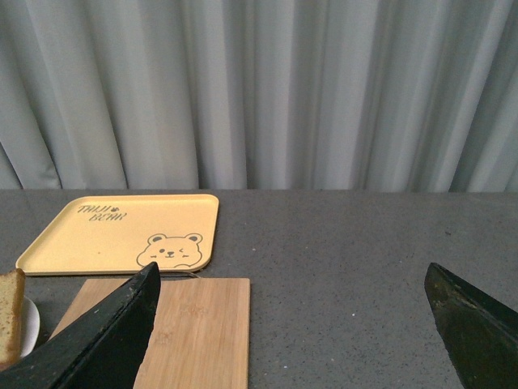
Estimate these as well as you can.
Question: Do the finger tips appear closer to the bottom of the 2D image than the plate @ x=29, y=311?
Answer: no

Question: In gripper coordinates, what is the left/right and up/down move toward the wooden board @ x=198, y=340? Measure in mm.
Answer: 80 millimeters to the left, then 265 millimeters down

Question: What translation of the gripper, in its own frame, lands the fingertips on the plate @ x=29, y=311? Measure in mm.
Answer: 302 millimeters to the left, then 259 millimeters down, then 203 millimeters forward

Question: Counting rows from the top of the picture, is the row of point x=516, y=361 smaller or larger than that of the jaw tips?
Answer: larger

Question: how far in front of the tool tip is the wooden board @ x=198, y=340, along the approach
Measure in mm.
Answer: 168 millimeters

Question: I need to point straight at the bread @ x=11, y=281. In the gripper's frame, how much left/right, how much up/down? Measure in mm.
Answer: 319 millimeters to the left, then 221 millimeters down

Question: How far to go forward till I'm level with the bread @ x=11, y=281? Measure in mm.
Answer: 217 millimeters

